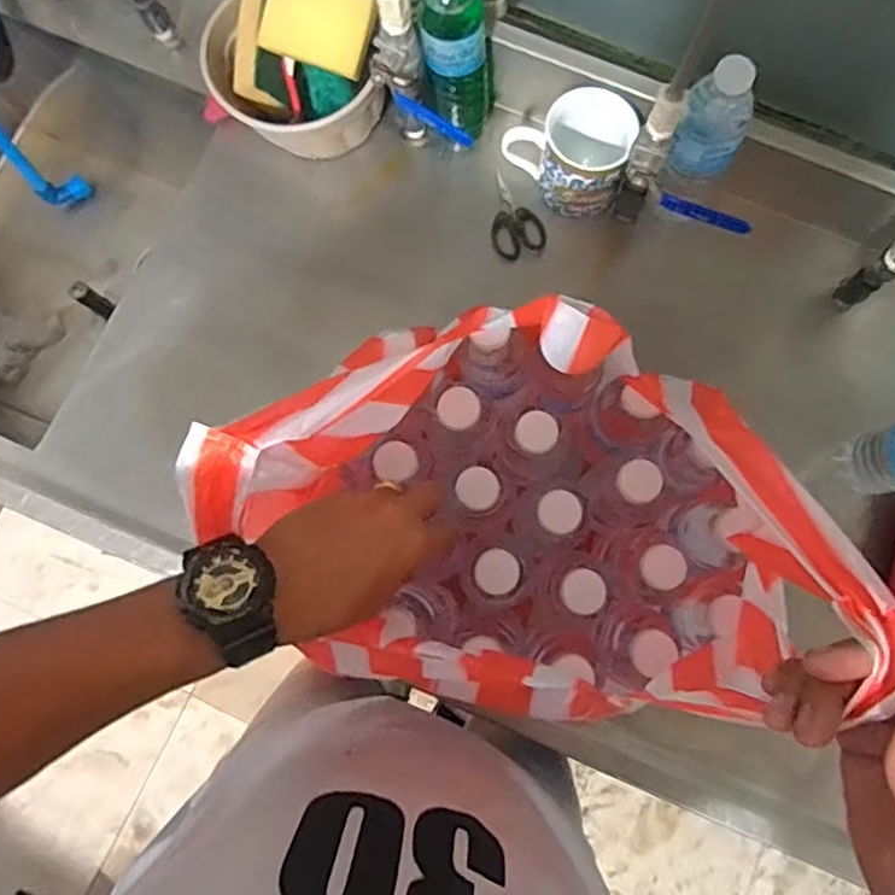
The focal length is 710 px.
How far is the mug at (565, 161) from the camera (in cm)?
72.1
